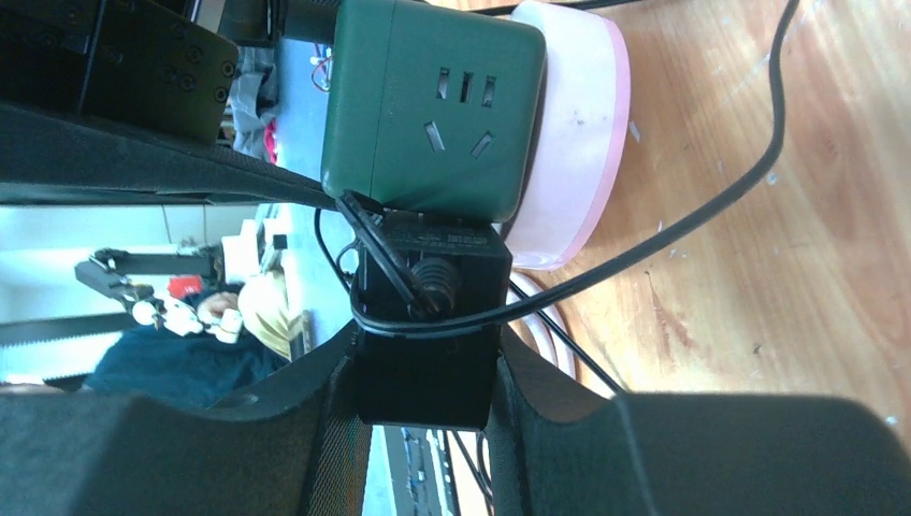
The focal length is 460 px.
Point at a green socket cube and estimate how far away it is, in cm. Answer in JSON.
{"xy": [437, 69], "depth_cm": 12.2}
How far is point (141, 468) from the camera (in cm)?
3.2
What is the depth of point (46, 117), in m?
0.11
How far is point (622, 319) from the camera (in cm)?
18.8
